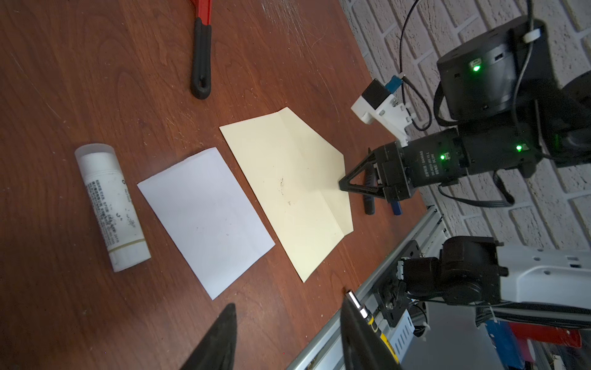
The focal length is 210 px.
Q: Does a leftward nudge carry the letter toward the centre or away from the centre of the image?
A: away from the centre
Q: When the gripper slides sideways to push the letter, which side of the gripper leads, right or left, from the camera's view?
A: left
